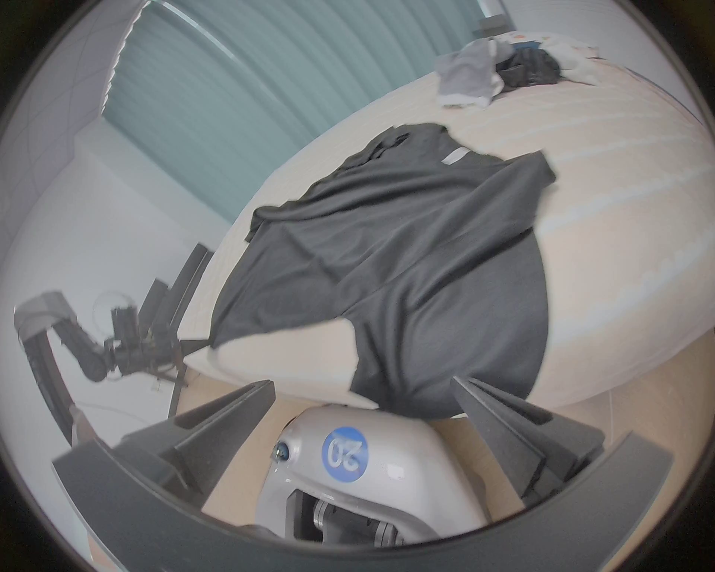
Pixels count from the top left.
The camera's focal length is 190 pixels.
[request] At what distance from the camera does the point at (x=393, y=265) appear? Use cm. Return JSON.
[reply] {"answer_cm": 17.7}
[request] I want to know how far the point at (x=511, y=168) is from the camera. Use cm. Return JSON.
[reply] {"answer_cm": 13.5}
[request] What's the camera's distance to the point at (x=248, y=178)? Use cm. Return JSON.
[reply] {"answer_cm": 176.5}
[request] farther from camera: the point at (x=304, y=215) or the point at (x=496, y=148)? Return JSON.
[reply] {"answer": "point at (x=304, y=215)"}
[request] which is deeper the point at (x=323, y=349) or the point at (x=352, y=411)
Return JSON.
[reply] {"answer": "point at (x=352, y=411)"}
[request] Please give distance of the point at (x=511, y=168) from the point at (x=393, y=265). Use cm. Return JSON.
[reply] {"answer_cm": 15.3}
[request] Distance of the point at (x=248, y=178) relative to the point at (x=352, y=411)? Use cm. Return JSON.
[reply] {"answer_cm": 233.2}
